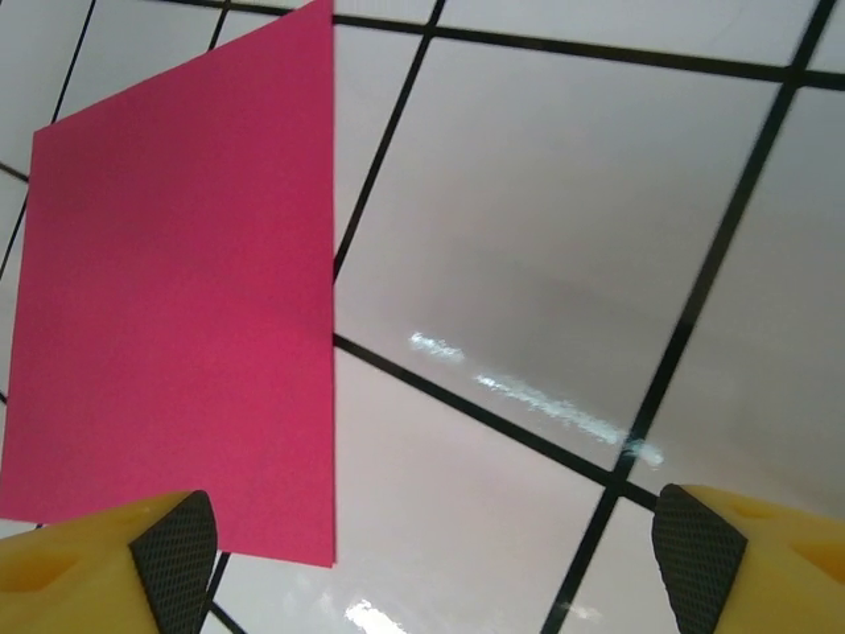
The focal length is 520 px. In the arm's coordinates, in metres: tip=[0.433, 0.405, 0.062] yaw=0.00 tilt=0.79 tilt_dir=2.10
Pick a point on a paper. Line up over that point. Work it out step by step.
Paper: at (172, 350)
Where the gripper would land: (512, 487)
Error right in the picture ≈ -0.130 m
Error up in the picture ≈ 0.045 m
Picture right, in the arm's axes = (cos(yaw), sin(yaw)) = (cos(0.00), sin(0.00)) = (1.000, 0.000)
Picture up, in the arm's axes = (-sin(yaw), cos(yaw)) = (0.000, 1.000)
Move = error right · picture right + error up · picture up = -0.130 · (1.000, 0.000) + 0.045 · (0.000, 1.000) = (-0.130, 0.045) m
Target = tip + move = (0.433, 0.405) + (-0.130, 0.045) = (0.303, 0.450) m
Distance to move = √((-0.130)² + 0.045²) = 0.138 m
Lined up before the move (within 0.02 m)? 0.138 ≥ 0.02, so no
